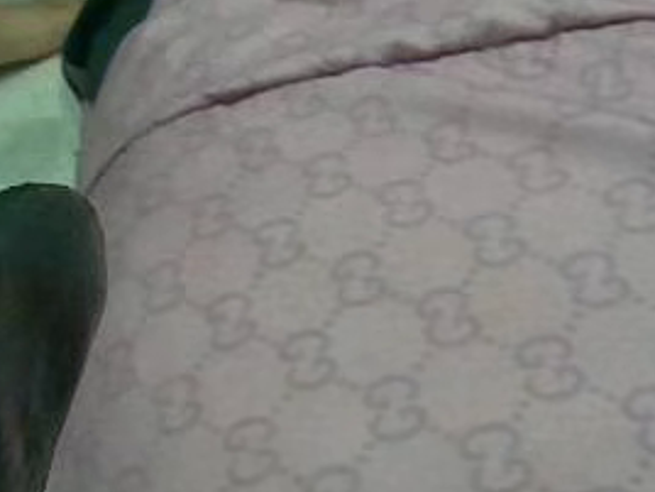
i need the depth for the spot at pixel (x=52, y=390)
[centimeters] Relative to the camera, the spot at pixel (x=52, y=390) sits at a depth of 9.3 centimeters.
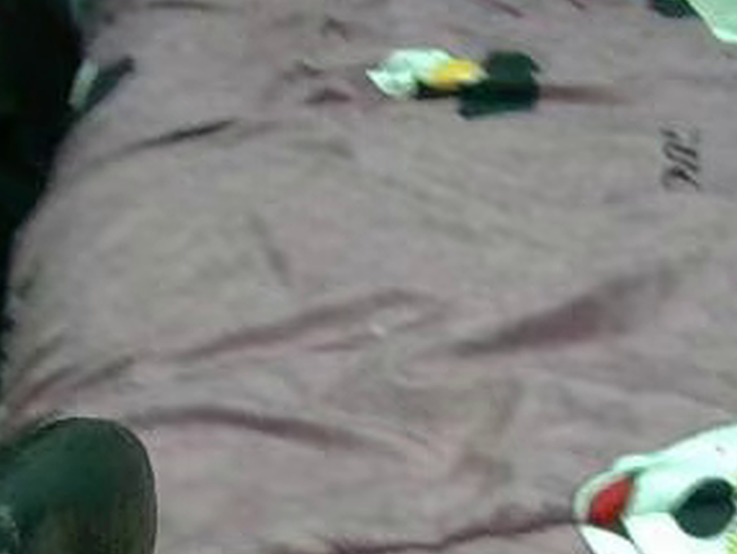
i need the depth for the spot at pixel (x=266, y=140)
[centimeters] Relative to the camera, the spot at pixel (x=266, y=140) sits at a depth of 67.7 centimeters.
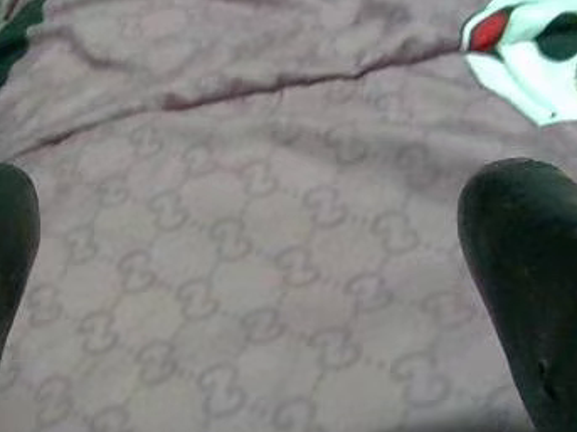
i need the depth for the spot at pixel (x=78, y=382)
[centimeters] Relative to the camera, the spot at pixel (x=78, y=382) sits at a depth of 20.6 centimeters.
